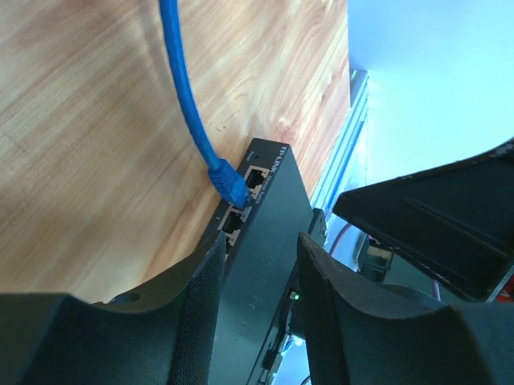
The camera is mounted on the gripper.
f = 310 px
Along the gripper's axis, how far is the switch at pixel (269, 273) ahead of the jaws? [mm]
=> 17 millimetres
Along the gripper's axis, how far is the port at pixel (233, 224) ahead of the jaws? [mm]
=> 18 millimetres
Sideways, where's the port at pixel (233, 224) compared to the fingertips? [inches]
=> Left 0.6 inches
